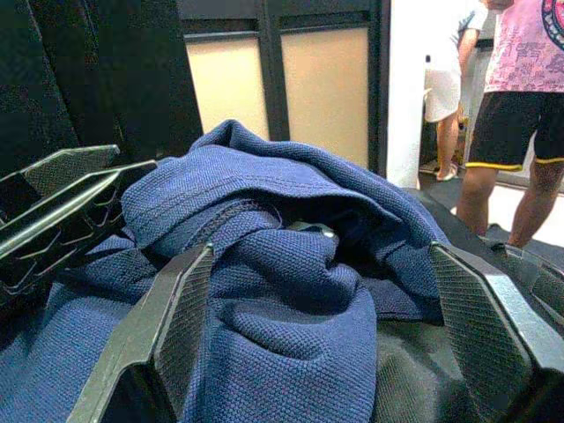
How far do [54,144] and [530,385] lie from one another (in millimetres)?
363

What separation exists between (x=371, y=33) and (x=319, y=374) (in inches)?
39.17

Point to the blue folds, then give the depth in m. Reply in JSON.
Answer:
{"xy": [292, 264], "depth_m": 0.126}

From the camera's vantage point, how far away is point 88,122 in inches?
13.05

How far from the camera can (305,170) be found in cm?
17.0

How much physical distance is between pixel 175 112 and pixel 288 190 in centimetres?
28.9

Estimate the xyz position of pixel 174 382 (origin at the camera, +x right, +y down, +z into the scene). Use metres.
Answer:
(-0.022, 0.036, 0.072)

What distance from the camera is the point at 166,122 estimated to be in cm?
38.3

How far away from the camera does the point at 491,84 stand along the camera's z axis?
3.189 feet

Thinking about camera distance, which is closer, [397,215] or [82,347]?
[82,347]

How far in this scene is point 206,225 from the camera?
0.429 ft

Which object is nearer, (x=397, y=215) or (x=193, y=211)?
(x=193, y=211)

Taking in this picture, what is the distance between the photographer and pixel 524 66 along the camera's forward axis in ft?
2.999

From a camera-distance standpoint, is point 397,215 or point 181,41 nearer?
point 397,215

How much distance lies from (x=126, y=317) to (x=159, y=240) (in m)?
0.066

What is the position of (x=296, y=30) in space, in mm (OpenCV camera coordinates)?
(32, -413, 833)

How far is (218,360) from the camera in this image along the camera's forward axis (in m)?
0.110

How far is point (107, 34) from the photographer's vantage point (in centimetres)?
32.6
